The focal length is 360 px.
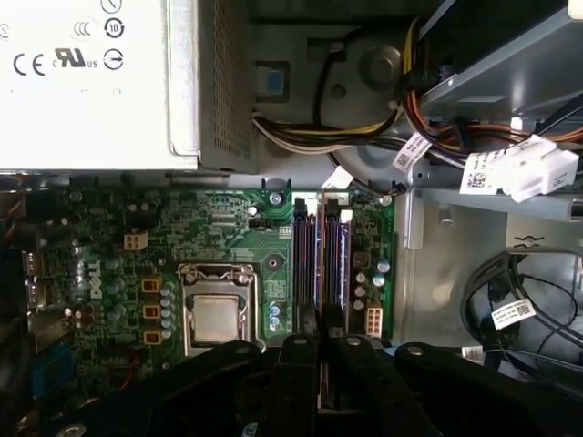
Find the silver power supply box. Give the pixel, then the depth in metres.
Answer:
(92, 82), 0.091 metres

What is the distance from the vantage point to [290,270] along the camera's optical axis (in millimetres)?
243

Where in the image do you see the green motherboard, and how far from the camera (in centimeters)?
[110,237], 24.1 centimeters

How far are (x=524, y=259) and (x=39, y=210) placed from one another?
1.072ft

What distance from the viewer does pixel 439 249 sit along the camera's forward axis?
0.26 meters

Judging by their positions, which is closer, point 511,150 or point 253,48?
point 511,150

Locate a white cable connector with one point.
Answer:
[519,167]

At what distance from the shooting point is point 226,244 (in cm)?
24.1

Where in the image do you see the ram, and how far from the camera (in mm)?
(307, 264), 236 mm

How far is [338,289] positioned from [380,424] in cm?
15.4

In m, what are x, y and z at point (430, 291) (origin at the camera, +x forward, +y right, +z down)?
(0.262, 0.101, 0.051)

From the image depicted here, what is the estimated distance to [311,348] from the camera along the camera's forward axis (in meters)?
0.12

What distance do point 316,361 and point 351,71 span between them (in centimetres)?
19.6

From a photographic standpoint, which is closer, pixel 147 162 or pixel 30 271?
pixel 147 162

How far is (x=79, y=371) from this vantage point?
253mm

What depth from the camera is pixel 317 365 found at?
0.10 meters

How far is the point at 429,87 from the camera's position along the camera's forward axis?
0.587 ft

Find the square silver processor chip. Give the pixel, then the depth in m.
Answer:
(217,319), 0.242 m

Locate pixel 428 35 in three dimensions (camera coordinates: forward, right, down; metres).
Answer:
(0.180, 0.069, -0.094)

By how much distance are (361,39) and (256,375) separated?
0.22 m

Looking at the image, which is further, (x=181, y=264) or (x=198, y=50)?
(x=181, y=264)

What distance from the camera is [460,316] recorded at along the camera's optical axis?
25.8 centimetres
